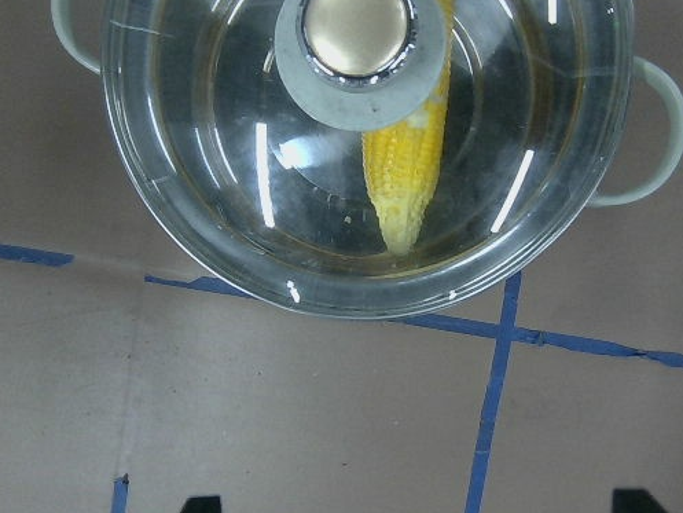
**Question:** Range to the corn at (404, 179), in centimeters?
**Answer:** ~33.8 cm

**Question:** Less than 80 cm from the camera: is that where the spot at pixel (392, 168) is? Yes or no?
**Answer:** Yes

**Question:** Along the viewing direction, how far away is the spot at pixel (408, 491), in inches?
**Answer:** ~17.1 in

